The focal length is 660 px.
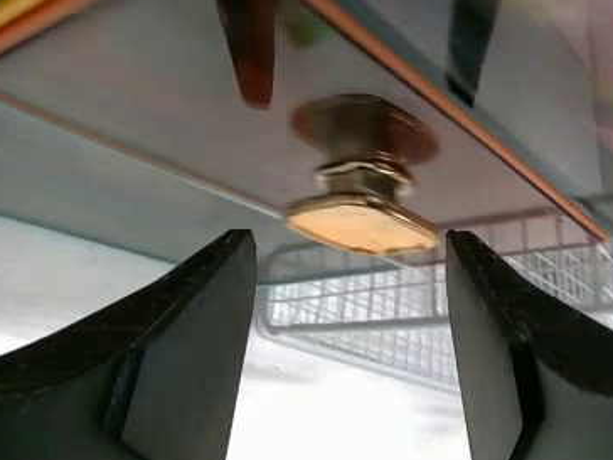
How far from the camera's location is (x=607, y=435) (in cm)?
4.8

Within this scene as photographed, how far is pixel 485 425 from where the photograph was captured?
9.7 centimetres

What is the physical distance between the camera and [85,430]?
0.07m

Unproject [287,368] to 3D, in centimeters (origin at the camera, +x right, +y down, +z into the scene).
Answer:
(-0.8, 6.1, 30.3)

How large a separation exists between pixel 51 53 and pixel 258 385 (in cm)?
20.5

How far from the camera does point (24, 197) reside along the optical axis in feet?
0.63

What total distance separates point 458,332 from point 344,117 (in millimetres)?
47

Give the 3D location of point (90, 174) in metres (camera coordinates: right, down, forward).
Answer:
(-0.054, -0.014, 0.171)

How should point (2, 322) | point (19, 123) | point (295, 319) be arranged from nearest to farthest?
point (19, 123) → point (2, 322) → point (295, 319)

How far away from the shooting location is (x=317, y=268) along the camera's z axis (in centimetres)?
26.1

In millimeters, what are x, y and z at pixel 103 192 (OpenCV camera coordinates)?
(-55, -11, 187)

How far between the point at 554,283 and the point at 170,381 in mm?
150

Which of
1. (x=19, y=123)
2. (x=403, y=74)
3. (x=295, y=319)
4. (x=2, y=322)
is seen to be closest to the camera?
(x=403, y=74)

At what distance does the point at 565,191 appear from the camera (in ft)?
0.55

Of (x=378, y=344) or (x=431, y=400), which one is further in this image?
(x=431, y=400)

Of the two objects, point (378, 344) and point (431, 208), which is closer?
point (431, 208)

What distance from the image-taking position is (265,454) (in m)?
0.29

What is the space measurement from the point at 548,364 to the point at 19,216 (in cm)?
18.3

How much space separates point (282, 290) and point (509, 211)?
0.419ft

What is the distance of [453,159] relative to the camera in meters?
0.15

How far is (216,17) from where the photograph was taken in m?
0.10

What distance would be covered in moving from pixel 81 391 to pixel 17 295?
0.527ft

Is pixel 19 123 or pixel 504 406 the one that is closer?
pixel 504 406
